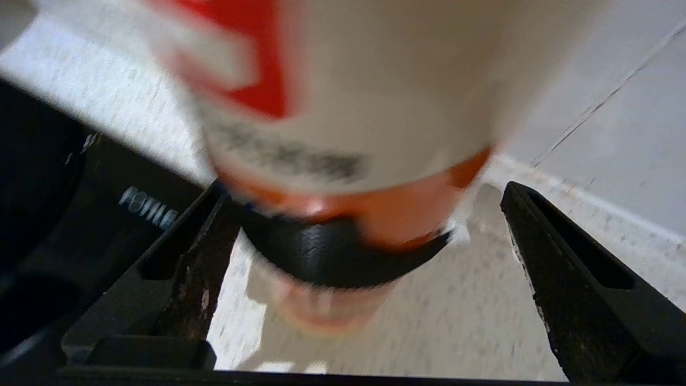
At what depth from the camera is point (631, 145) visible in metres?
0.163

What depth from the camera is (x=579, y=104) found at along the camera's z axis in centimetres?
16.1

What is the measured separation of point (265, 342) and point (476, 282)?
0.337 ft

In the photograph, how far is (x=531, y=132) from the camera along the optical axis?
0.180m

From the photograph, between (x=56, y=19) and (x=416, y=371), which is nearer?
(x=416, y=371)

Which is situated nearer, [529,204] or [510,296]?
[529,204]

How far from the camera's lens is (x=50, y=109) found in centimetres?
20.8

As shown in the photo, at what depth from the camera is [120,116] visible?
0.680ft

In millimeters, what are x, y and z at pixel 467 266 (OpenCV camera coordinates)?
(61, 34, 173)

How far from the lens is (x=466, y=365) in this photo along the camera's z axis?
153 millimetres

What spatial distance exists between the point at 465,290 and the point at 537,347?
1.54 inches

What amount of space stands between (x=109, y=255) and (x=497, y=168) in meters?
0.207

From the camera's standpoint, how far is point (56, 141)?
7.77 inches

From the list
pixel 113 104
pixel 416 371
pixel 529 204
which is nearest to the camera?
pixel 529 204

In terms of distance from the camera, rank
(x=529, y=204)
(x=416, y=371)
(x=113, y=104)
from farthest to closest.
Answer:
1. (x=113, y=104)
2. (x=416, y=371)
3. (x=529, y=204)

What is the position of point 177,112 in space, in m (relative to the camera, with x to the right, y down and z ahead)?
(-0.101, -0.051, 0.209)

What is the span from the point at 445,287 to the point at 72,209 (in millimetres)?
193

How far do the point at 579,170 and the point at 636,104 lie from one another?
41 mm

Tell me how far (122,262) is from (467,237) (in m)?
0.171

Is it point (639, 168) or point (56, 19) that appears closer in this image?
point (639, 168)

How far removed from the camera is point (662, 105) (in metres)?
0.146

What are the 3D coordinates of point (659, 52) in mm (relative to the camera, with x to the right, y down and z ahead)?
(121, -56, 133)

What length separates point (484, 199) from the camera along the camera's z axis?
0.622 feet
